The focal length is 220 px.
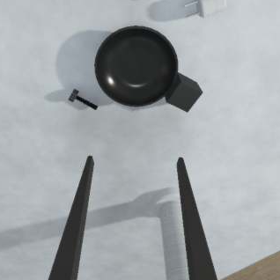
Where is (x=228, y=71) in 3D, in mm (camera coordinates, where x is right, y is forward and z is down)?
(127, 306, -100)

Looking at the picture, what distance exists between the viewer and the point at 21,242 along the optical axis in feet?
1.899

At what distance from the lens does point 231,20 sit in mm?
263

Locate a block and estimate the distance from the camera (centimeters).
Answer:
(184, 92), 28.6 centimeters

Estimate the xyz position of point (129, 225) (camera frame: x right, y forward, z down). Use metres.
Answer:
(-0.027, 0.542, 0.200)

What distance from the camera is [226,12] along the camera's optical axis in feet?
0.845

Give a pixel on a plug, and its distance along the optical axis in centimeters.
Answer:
(209, 2), 22.7 centimeters

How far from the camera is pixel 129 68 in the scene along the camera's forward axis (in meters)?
0.296

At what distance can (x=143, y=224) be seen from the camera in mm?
540

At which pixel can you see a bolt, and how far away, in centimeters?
(81, 99), 31.5 centimeters

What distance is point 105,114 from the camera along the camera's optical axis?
1.136 ft

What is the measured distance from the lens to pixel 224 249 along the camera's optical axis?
61.9 cm

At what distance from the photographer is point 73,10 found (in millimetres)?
250

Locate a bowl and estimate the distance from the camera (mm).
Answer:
[136,66], 293 mm
